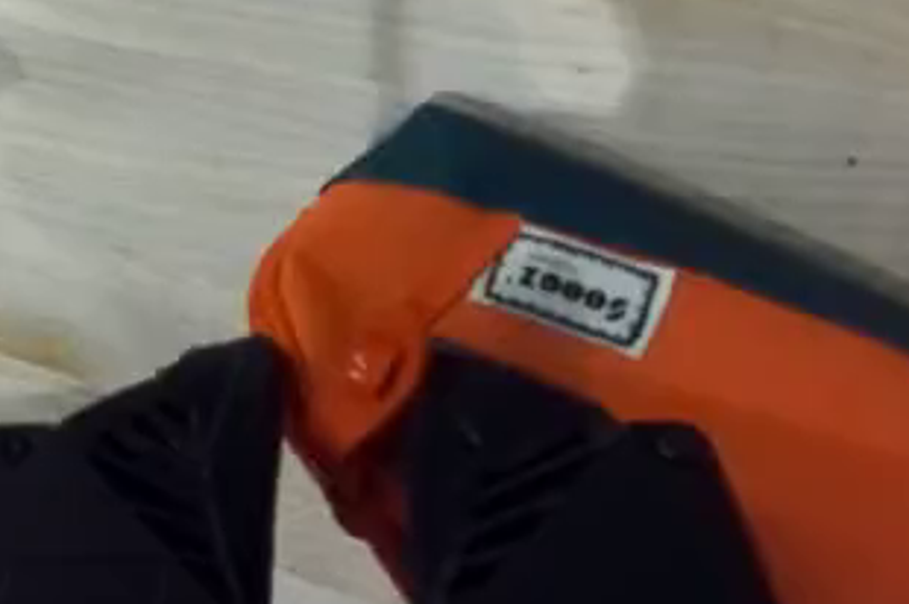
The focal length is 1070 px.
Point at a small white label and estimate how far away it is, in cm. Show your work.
Pixel: (558, 282)
Edges: (498, 258), (661, 316)
Apparent span = sqrt((661 - 498)^2 + (316 - 258)^2) = 173 px
True span: about 3.5 cm
Distance = focal length * true span / apparent span = 1070 * 3.5 / 173 = 21.6 cm
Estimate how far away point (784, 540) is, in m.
0.186
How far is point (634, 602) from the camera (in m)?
0.114
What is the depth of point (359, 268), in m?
0.224
